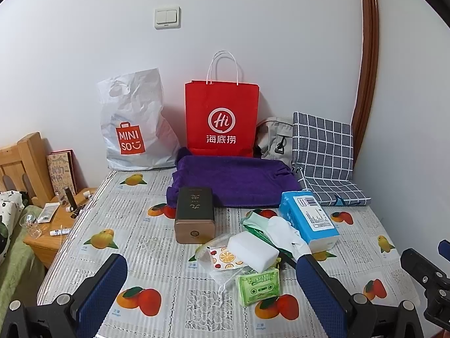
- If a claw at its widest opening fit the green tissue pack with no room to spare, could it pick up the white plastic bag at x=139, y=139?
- no
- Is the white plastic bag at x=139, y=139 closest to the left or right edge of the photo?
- left
